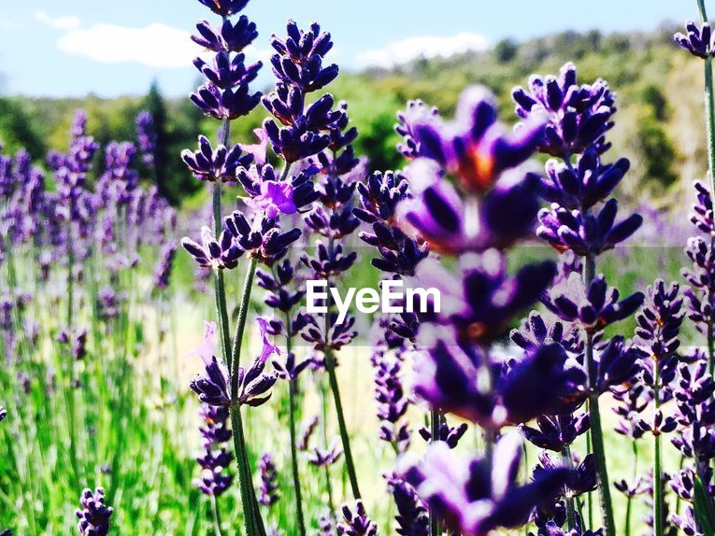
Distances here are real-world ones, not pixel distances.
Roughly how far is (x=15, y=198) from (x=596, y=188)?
6768mm

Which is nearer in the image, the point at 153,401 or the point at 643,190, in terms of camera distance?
the point at 153,401

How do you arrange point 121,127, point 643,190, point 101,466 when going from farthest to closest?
point 121,127, point 643,190, point 101,466

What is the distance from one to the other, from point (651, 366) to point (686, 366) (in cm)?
12

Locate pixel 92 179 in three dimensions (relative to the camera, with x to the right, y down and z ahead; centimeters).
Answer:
(-589, -197, 1958)

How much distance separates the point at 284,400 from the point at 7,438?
1.62 meters

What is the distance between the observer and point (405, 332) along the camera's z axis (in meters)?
2.04

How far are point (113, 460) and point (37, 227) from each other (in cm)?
321

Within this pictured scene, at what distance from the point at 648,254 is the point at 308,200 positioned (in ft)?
44.1

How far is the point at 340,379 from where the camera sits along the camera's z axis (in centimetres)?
885

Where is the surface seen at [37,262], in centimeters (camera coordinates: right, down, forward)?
(-261, -4, 719)

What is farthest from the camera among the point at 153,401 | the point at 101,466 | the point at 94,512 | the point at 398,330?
the point at 153,401

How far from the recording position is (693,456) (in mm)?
2249

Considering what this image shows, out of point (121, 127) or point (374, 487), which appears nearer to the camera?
point (374, 487)

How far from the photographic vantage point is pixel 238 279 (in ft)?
24.6

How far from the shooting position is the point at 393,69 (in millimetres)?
77417

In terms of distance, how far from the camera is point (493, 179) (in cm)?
80

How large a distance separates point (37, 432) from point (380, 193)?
136 inches

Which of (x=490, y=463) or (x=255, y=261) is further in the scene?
(x=255, y=261)

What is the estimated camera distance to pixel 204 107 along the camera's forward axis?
2.39 m

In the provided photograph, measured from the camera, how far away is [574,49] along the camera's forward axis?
247ft

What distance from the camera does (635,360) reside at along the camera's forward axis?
1.47 meters

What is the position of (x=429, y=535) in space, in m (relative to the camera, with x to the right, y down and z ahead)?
(0.19, 0.69, 2.12)
